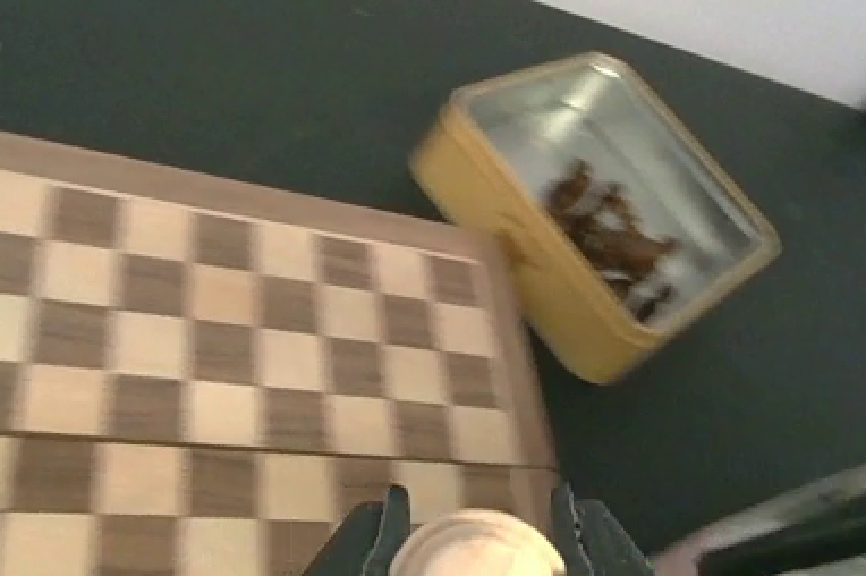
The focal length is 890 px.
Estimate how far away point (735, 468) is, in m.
0.532
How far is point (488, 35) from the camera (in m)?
0.684
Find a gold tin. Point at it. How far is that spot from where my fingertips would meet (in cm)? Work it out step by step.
Where the fingertips would meet: at (482, 546), depth ~ 9.6 cm
Gold tin: at (470, 166), depth ~ 51.1 cm
Forward = object depth - fingertip depth = 51.1 - 9.6 = 41.5 cm
Right of the fingertips ~ -0.4 cm
Down from the fingertips ~ -7.5 cm
Straight-line distance = sqrt(forward**2 + right**2 + down**2) = sqrt(41.5**2 + (-0.4)**2 + (-7.5)**2) = 42.2 cm
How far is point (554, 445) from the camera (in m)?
0.473
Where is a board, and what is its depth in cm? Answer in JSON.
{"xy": [139, 375], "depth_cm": 35.6}
